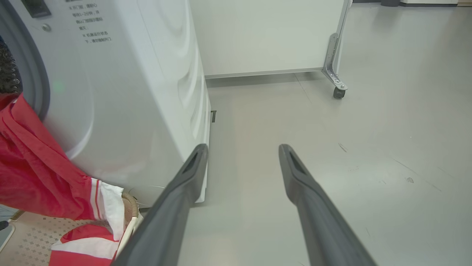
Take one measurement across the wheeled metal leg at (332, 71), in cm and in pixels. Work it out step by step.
Real span ≈ 26.4 cm
Edges: (328, 43), (337, 98)
Span in the image = √((337 - 328)² + (98 - 43)²) = 56 px
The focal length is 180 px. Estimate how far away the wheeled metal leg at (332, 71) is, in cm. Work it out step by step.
Distance = focal length × real span / span in the image = 180 × 26.4 / 56 = 84.9 cm
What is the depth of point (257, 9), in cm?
72.9
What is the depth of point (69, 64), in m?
0.230
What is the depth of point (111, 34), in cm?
19.8
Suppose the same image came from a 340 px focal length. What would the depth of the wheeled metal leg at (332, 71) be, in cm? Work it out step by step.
Distance = focal length × real span / span in the image = 340 × 26.4 / 56 = 160.3 cm
